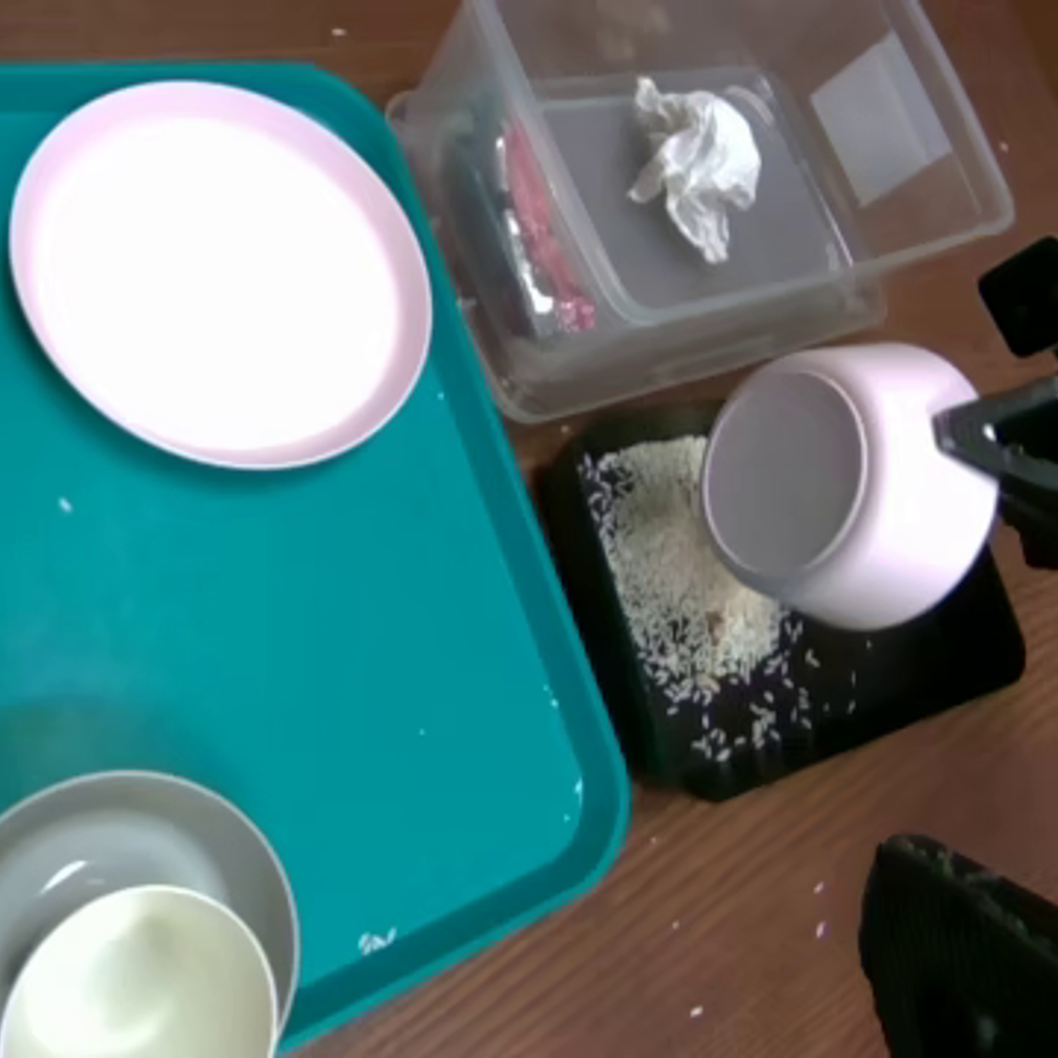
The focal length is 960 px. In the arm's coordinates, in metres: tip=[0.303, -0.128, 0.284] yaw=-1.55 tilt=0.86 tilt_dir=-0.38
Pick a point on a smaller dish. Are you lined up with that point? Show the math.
Smaller dish: pixel (216, 251)
Going straight down, the gripper lands at: (78, 846)
Offset right in the image ≈ 0.031 m
Offset up in the image ≈ 0.255 m
Image right, in the arm's axes = (cos(yaw), sin(yaw)) = (cos(-1.55), sin(-1.55)) = (0.021, -1.000)
Image up, in the arm's axes = (-sin(yaw), cos(yaw)) = (1.000, 0.021)
Move = offset right × image right + offset up × image up = 0.031 × (0.021, -1.000) + 0.255 × (1.000, 0.021) = (0.256, -0.026) m
New position = tip + move = (0.303, -0.128) + (0.256, -0.026) = (0.559, -0.154) m
Length of the move = √(0.256² + (-0.026)²) = 0.257 m
Lined up (within 0.02 m)? 0.257 ≥ 0.02, so no
